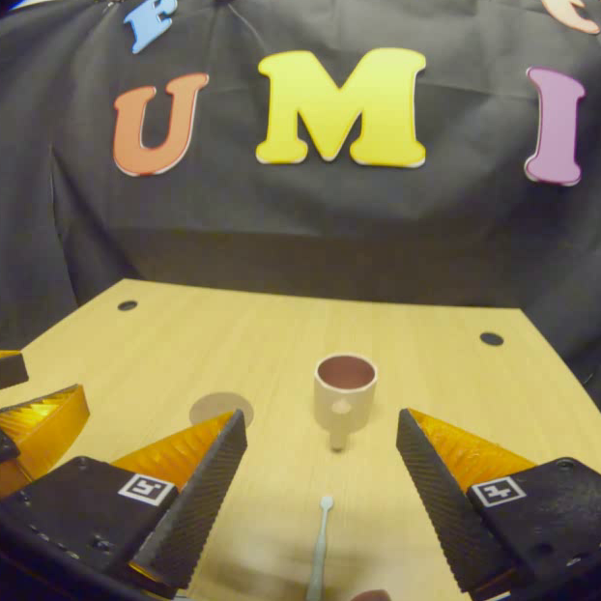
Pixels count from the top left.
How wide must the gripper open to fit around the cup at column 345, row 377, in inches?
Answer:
2.3 in
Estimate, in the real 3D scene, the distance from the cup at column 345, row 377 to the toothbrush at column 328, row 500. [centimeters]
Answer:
16.3 cm
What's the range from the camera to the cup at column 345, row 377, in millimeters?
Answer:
361 mm
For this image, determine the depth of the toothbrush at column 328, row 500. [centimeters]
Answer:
24.9 cm
